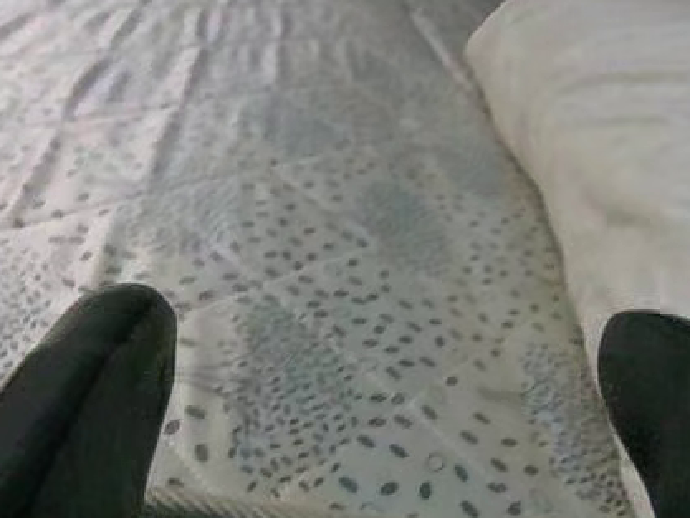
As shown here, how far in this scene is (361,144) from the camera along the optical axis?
540mm

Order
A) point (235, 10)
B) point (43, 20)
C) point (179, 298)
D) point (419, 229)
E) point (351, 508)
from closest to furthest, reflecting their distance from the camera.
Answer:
point (351, 508) < point (179, 298) < point (419, 229) < point (43, 20) < point (235, 10)

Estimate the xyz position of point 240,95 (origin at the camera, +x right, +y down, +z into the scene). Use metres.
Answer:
(-0.085, -0.133, 0.557)

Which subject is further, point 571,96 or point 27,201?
point 571,96

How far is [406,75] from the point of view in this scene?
2.308ft

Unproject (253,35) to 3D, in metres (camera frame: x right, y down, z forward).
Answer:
(-0.090, -0.223, 0.683)

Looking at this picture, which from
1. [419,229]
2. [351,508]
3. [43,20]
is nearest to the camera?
[351,508]

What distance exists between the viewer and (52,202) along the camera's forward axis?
1.247ft

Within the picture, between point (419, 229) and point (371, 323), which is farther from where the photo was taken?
point (419, 229)

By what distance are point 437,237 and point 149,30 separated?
351 mm

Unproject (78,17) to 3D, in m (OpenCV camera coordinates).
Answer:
(-0.237, -0.215, 0.610)

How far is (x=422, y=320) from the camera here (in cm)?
37.3

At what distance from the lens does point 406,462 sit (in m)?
0.289

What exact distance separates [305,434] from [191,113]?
1.000 feet

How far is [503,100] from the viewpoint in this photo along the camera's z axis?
0.601m

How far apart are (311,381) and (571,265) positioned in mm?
184

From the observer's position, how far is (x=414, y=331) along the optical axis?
0.362 metres

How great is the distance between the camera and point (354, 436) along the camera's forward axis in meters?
0.294

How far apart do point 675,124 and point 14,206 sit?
14.54 inches

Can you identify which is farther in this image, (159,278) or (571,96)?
(571,96)

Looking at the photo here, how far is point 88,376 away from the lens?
7.1cm

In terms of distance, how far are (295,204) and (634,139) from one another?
20.9 centimetres
